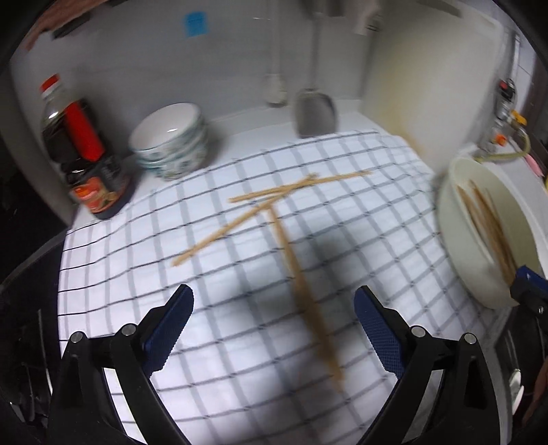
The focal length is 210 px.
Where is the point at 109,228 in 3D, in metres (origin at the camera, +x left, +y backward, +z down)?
(0.264, -0.263, -0.001)

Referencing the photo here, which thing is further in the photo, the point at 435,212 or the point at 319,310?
the point at 435,212

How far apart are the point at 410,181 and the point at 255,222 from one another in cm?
28.3

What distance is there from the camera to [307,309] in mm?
212

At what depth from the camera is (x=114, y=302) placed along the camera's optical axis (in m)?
0.203

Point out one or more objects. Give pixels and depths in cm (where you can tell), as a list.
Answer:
- desk [257,140]: 38.0 cm
- checked cloth [137,257]: 23.9 cm
- sauce bottle [86,151]

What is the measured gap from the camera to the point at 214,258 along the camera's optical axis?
0.800ft

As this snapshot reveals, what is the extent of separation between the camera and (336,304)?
0.214 meters

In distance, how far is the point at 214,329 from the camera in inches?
7.80

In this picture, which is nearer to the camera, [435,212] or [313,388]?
[313,388]

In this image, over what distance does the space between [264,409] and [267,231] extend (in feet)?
0.687

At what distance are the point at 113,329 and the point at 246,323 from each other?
0.578 feet

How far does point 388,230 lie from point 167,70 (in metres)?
0.429

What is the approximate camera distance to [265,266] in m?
0.240

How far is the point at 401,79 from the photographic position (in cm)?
30.4

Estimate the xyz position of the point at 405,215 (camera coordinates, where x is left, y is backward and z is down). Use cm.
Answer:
(-20.3, -27.9, -2.0)

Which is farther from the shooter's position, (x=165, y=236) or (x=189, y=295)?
(x=165, y=236)

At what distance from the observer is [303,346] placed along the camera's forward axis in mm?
190
